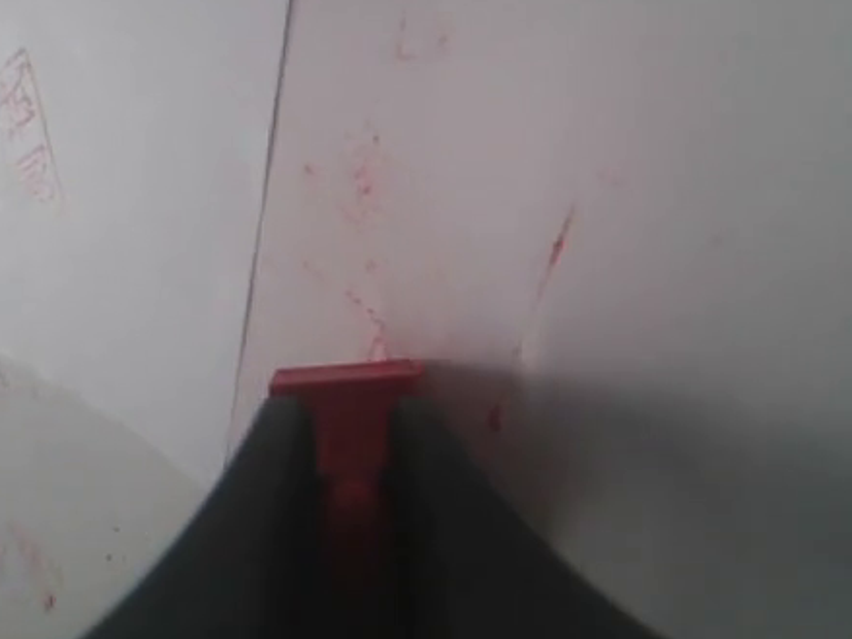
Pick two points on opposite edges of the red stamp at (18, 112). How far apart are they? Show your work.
Real span ≈ 3.4 cm
Edge pixels: (6, 62), (41, 200)
Span in pixels = √((41 − 6)² + (200 − 62)²) = 142 px
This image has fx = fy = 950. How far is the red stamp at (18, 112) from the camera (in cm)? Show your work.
Distance = focal length × real span / span in pixels = 950 × 3.4 / 142 = 22.7 cm
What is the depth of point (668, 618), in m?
0.12
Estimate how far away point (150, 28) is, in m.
0.19
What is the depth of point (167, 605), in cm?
7.8
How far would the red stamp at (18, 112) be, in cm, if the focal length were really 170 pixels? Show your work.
Distance = focal length × real span / span in pixels = 170 × 3.4 / 142 = 4.1 cm
